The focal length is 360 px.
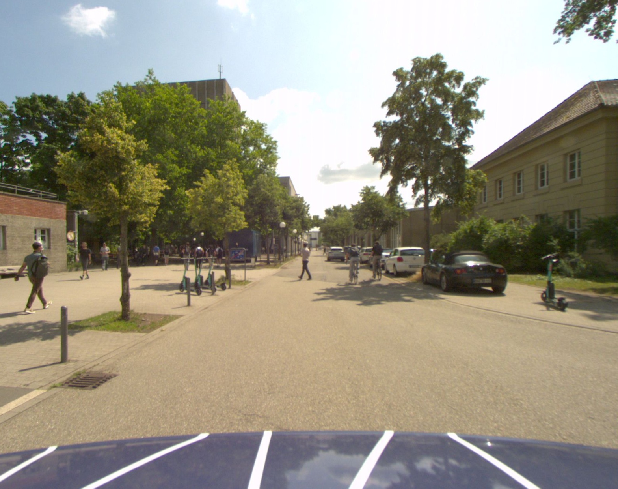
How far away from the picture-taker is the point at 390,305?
33.0 ft

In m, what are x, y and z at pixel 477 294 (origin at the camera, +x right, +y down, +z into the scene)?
(5.26, 1.62, 12.19)

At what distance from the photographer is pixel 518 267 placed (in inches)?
917

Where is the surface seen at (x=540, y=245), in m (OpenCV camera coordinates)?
(11.04, 0.08, 18.98)

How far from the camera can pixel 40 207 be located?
18.0 meters

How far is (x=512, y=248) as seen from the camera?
64.9ft

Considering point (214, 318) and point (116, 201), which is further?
point (214, 318)

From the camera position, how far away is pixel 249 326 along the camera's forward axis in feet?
25.3

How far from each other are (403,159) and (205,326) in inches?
392

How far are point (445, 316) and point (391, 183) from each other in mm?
11003

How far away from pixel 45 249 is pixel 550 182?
29397 mm

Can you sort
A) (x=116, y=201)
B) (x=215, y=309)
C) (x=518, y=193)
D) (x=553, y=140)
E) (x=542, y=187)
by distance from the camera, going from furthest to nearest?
(x=518, y=193) > (x=542, y=187) > (x=553, y=140) > (x=215, y=309) > (x=116, y=201)

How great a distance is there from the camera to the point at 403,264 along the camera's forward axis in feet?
58.5

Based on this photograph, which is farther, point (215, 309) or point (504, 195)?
point (504, 195)

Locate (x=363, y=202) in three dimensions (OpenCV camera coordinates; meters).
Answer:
(4.32, -3.50, 30.97)

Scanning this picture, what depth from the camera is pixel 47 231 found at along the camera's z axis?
1868cm

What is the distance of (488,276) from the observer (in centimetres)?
1116

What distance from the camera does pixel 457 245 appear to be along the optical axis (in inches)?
844

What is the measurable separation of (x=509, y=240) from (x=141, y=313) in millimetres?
17986

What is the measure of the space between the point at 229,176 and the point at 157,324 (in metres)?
9.20

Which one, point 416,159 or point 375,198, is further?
point 375,198

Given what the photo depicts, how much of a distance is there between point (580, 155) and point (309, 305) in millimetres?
20207

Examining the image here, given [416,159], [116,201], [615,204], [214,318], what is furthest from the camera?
[615,204]
